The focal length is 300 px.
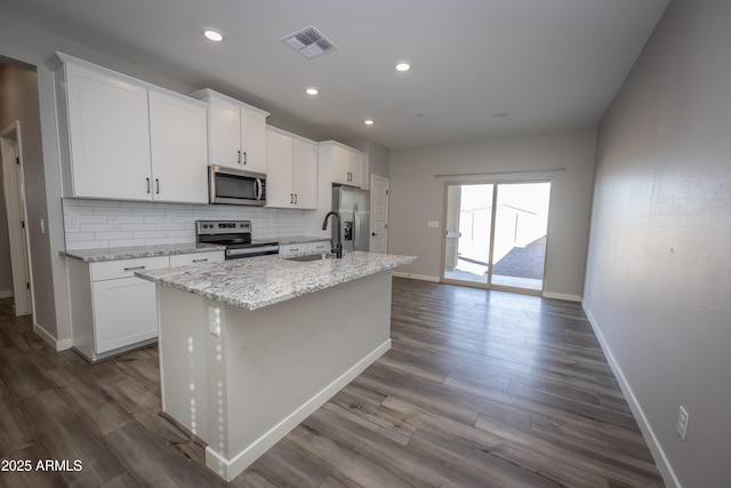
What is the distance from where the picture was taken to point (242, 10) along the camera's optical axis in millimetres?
2127

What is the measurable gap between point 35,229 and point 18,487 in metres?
2.37

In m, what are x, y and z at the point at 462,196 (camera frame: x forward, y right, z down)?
(5.79, 1.85, -0.92)

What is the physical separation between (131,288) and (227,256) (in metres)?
0.88

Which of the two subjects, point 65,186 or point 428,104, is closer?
point 65,186

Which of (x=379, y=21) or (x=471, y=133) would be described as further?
(x=471, y=133)

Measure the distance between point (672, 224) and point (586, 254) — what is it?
340 centimetres

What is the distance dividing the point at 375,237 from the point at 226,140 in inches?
131

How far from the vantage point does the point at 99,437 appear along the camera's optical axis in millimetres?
1684

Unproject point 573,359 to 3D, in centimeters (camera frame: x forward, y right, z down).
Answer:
(278, 192, 106)

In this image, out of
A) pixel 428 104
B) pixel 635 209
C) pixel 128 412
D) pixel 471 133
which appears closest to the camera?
pixel 128 412

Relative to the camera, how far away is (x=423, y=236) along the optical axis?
611 cm

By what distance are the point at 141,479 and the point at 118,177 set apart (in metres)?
2.34

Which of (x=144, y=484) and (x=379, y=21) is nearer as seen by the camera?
(x=144, y=484)

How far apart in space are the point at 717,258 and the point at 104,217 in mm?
4179

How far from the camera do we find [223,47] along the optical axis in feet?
8.51

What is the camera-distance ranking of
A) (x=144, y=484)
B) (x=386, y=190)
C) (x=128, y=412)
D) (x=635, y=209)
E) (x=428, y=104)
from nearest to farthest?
(x=144, y=484), (x=128, y=412), (x=635, y=209), (x=428, y=104), (x=386, y=190)

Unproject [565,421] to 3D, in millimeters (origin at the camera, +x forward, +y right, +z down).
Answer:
(1921, 1274, 1125)

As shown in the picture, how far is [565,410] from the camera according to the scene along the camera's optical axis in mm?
2023

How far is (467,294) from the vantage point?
508cm

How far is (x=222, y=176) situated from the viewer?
3357mm

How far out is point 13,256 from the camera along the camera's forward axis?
351cm

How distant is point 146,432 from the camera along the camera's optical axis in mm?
1729
